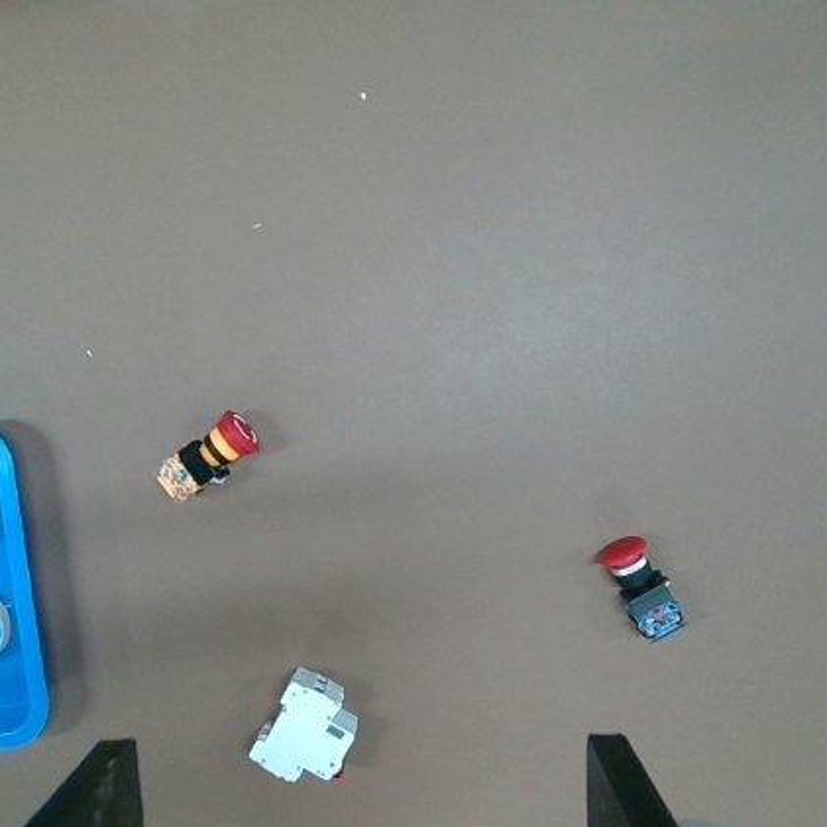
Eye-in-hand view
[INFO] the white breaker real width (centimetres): 6.2
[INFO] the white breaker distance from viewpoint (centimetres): 59.8
